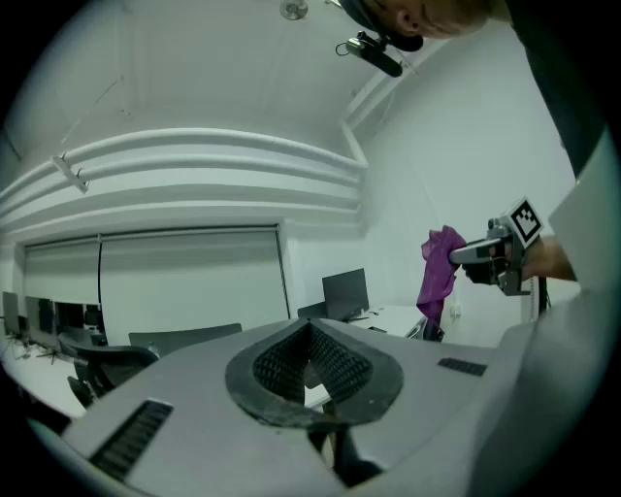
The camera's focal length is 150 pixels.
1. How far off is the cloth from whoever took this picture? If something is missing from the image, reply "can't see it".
The camera is 0.22 m from the cloth.
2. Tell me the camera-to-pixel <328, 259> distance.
1.40 m.
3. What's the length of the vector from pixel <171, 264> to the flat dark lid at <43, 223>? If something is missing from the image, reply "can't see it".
can't see it
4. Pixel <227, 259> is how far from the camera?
The depth is 1.15 m.
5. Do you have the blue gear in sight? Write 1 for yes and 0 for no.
0
